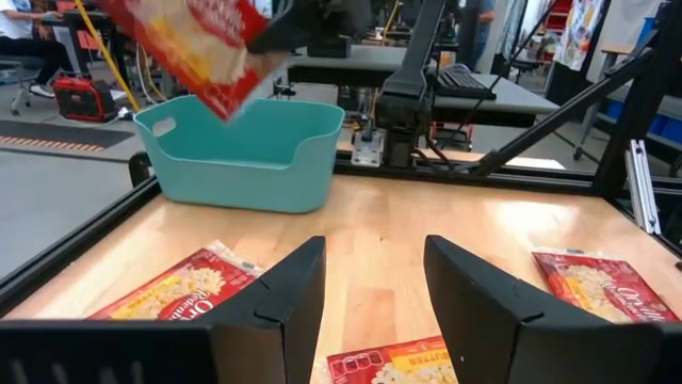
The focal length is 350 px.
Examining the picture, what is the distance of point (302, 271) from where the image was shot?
0.079 metres

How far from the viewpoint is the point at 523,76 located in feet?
16.084

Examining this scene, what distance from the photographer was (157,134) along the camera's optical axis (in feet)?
1.588

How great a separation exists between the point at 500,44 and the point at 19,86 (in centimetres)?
605.0

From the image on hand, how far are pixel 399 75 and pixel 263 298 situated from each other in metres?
0.545

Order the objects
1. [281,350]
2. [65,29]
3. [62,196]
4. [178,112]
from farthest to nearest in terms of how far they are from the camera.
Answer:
[65,29] > [62,196] > [178,112] > [281,350]

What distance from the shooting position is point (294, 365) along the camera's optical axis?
0.070m

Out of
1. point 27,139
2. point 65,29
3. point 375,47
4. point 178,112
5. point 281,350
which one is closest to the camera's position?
point 281,350

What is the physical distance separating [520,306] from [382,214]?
43.5cm

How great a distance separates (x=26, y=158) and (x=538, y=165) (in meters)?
3.317

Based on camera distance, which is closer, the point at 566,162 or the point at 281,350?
the point at 281,350

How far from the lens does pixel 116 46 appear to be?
3617 mm

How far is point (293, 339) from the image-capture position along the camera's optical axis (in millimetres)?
68

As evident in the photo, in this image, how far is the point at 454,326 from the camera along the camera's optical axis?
83 millimetres

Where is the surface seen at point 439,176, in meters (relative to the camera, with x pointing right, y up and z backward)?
(0.165, 0.033, -0.597)

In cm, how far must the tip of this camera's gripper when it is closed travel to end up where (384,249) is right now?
31.8

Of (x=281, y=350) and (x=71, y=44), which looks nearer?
(x=281, y=350)

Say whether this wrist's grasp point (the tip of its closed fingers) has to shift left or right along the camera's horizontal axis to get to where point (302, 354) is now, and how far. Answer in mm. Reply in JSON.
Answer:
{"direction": "left", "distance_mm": 19}

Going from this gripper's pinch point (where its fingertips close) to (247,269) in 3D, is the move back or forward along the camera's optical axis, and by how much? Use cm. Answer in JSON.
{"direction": "forward", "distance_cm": 25.9}

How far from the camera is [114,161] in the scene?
255.7 cm

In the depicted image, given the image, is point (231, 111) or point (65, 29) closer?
point (231, 111)

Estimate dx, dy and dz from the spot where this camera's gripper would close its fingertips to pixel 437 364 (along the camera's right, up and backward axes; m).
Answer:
(0.063, -0.113, -0.159)

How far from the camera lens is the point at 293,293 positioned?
0.226 feet

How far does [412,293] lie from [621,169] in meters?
0.458

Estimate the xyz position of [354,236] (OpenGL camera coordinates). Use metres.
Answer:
(0.013, -0.052, -0.445)

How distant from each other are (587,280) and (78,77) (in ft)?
14.653

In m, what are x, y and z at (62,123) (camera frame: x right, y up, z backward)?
(-2.695, 0.690, -3.269)
